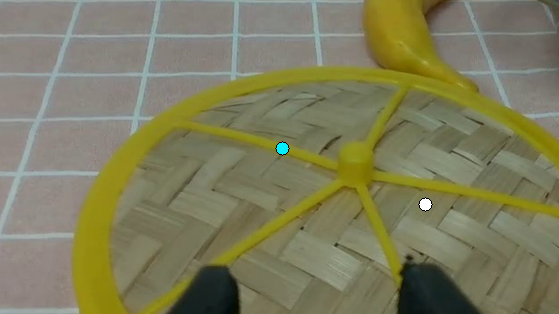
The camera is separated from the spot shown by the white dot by 11.9 inches.
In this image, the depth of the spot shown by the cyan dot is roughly 13.0 inches.
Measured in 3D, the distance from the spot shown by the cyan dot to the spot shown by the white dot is 2.5 inches.
